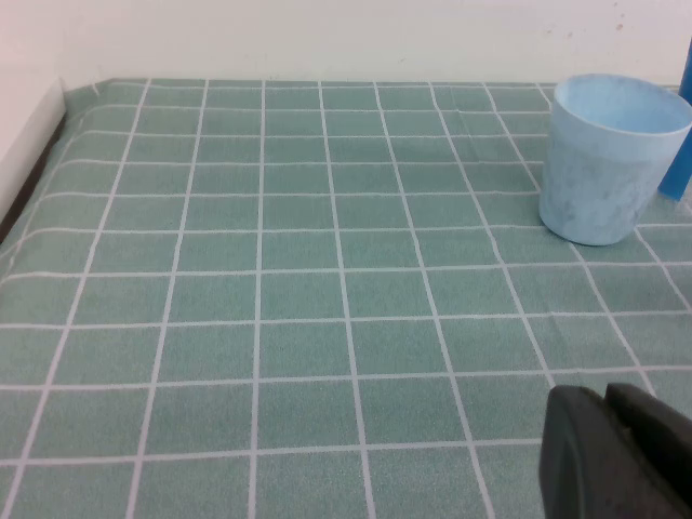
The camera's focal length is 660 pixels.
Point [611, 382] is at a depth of 33.2cm.
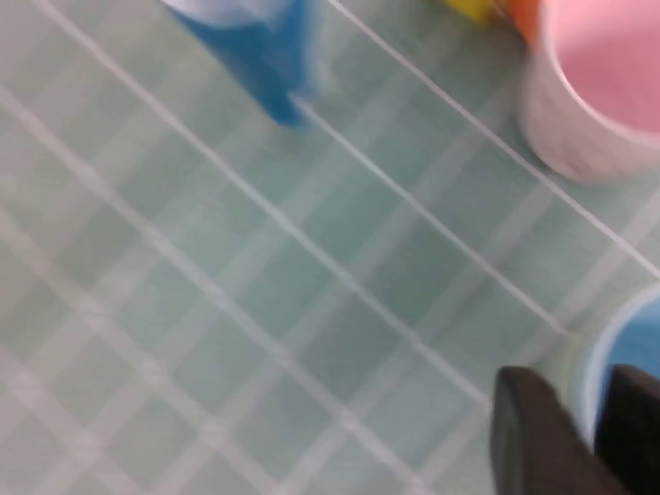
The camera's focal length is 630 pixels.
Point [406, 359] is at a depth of 29.8cm.
